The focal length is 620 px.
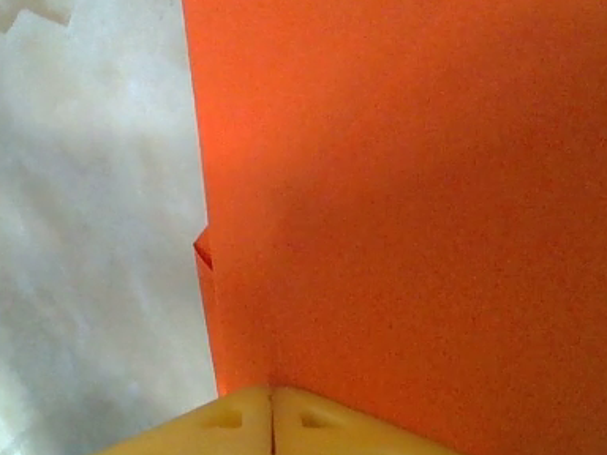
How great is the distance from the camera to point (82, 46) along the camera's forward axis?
0.102 m

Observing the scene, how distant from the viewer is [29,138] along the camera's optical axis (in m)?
0.128

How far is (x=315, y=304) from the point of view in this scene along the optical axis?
8.2cm

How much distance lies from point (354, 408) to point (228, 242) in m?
0.028

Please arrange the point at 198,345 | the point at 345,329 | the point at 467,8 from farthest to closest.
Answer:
the point at 198,345 > the point at 345,329 > the point at 467,8

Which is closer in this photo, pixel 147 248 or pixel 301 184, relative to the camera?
pixel 301 184

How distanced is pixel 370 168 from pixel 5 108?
9.8cm

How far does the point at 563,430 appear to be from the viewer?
0.065 meters

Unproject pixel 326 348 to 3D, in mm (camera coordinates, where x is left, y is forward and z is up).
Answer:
(-3, 83, -16)

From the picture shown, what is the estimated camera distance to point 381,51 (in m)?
0.064

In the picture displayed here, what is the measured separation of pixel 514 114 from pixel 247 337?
5.3 centimetres

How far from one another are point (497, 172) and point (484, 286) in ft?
0.041

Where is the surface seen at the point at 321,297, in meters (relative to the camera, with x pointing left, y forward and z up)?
(-0.002, 0.081, -0.009)

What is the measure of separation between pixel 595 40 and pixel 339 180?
1.22 inches

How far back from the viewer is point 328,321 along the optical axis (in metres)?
0.082

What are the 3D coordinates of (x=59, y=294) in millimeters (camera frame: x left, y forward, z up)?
(57, 143, -16)

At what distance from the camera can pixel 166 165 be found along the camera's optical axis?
0.096 m

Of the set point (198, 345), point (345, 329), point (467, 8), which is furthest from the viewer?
point (198, 345)

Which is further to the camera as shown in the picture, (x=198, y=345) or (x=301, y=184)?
(x=198, y=345)

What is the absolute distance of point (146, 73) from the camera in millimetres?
92

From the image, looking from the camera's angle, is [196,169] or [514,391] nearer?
[514,391]

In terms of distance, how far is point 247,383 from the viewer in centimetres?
9.6
